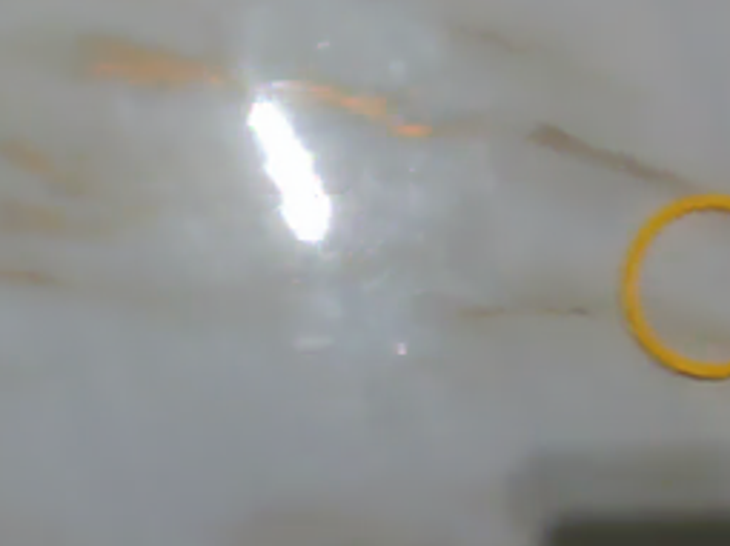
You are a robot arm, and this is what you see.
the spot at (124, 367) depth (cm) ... 42.3
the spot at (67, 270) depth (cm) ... 42.5
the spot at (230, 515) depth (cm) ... 41.9
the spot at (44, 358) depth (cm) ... 42.4
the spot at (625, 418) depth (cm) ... 41.8
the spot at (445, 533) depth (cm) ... 41.8
